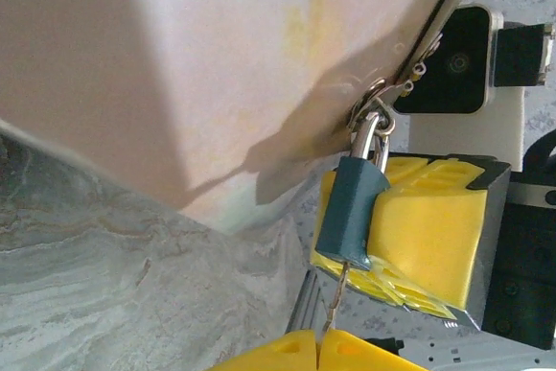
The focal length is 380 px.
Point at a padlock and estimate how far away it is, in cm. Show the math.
Position in the image: (359, 182)
Endpoints: (333, 181), (380, 193)
Apparent size = sqrt((380 - 333)^2 + (193 - 181)^2) = 49 px
True size: about 1.3 cm
Depth = focal length * true size / apparent size = 380 * 1.3 / 49 = 10.1 cm
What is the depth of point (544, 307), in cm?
13.8
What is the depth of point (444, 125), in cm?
17.0
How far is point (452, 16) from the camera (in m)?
0.145
